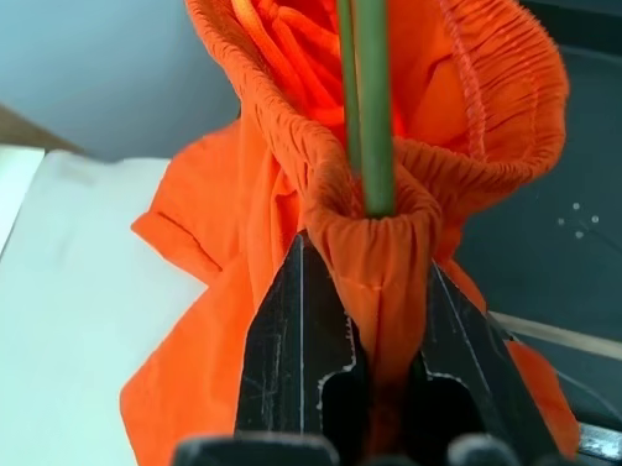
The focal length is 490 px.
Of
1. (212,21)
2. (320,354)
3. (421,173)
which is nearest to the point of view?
(320,354)

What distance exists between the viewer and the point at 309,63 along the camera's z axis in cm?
12.9

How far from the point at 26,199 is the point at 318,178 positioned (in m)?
0.54

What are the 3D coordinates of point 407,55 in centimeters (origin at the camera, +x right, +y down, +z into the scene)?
(2.8, -5.1, 13.7)

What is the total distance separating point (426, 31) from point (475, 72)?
18 millimetres

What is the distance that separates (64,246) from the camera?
45.9cm

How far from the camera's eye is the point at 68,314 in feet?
1.39

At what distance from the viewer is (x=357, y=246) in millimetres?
62

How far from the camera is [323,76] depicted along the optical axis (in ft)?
0.43

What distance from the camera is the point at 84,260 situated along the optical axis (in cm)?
44.0

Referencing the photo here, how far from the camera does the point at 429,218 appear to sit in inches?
2.48

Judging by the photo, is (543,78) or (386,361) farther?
(543,78)

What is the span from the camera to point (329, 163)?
0.07m

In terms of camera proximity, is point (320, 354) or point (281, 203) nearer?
point (320, 354)

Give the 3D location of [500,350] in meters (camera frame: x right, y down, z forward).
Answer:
(0.025, 0.015, 0.064)

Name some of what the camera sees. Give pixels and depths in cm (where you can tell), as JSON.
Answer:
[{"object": "orange drawcord", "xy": [285, 8], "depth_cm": 13.0}, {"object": "hanger", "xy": [362, 53]}]

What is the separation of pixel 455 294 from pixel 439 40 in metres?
0.09

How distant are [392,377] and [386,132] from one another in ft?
0.10
